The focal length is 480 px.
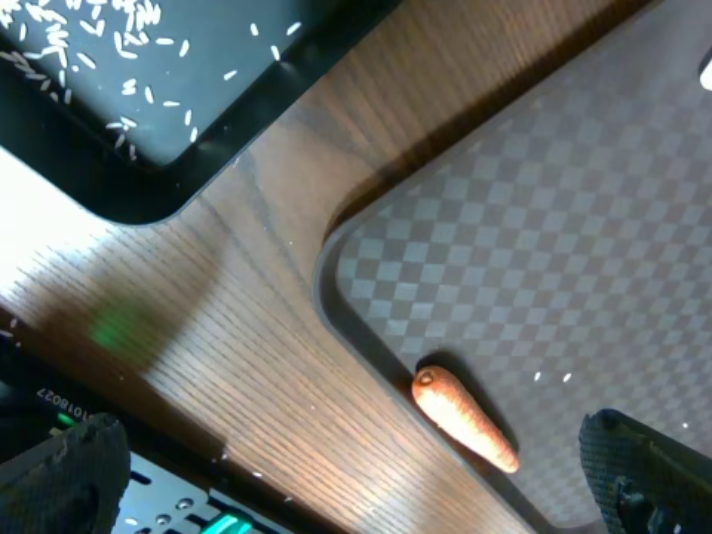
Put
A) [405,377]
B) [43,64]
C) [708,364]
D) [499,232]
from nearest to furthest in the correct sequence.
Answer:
1. [43,64]
2. [499,232]
3. [405,377]
4. [708,364]

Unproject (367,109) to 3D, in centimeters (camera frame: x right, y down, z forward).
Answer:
(0.5, -7.2, 21.8)

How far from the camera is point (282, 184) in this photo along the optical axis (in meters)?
0.229

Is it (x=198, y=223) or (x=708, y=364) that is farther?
(x=708, y=364)

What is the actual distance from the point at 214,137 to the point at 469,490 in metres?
0.331

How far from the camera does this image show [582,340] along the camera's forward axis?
31.8 centimetres

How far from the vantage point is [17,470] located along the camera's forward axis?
0.070m

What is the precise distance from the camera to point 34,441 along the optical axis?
0.233m

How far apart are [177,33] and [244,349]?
0.538 ft

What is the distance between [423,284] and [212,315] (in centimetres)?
11.7

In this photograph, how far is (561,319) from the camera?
0.999ft

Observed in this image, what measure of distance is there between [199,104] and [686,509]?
202 mm

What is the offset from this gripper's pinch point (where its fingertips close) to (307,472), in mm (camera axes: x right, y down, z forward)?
(-32, 111, 243)

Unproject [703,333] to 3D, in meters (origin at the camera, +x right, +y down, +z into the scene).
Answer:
(0.243, 0.046, 0.337)

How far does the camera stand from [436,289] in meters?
0.276

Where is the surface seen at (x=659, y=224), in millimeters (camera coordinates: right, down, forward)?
(177, -25, 281)

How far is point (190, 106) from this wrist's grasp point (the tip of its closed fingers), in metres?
0.161

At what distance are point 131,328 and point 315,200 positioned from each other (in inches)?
4.75

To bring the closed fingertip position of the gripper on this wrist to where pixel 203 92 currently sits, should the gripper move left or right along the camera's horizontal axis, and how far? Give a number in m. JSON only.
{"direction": "left", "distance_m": 0.061}

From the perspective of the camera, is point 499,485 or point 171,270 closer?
point 171,270

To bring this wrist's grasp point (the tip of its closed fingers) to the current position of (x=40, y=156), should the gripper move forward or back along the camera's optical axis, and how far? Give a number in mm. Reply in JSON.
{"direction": "forward", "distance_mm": 77}

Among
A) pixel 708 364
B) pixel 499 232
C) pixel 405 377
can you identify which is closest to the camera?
pixel 499 232

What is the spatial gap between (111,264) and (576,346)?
0.284 m

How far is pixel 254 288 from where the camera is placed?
255 mm

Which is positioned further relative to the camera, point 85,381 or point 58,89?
point 85,381

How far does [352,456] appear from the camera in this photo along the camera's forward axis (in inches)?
13.27

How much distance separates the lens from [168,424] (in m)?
0.292
